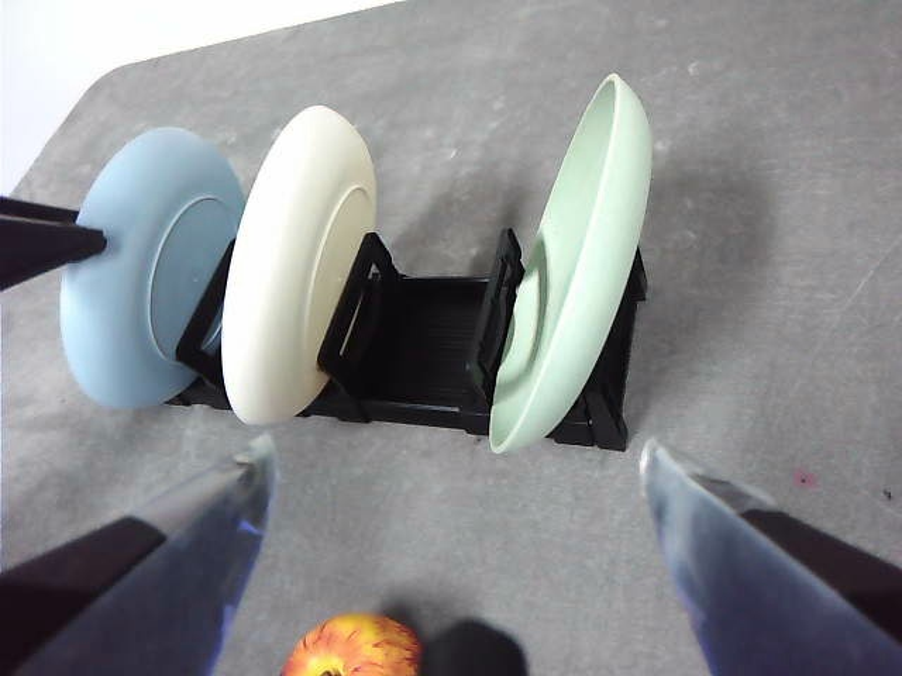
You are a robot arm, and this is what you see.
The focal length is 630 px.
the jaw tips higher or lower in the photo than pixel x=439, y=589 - higher
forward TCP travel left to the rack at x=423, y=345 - 313 millimetres
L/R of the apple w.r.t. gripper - left
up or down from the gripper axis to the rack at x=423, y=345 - down
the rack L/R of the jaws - left
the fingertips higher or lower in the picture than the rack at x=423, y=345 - lower
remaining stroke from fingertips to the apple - 113 millimetres
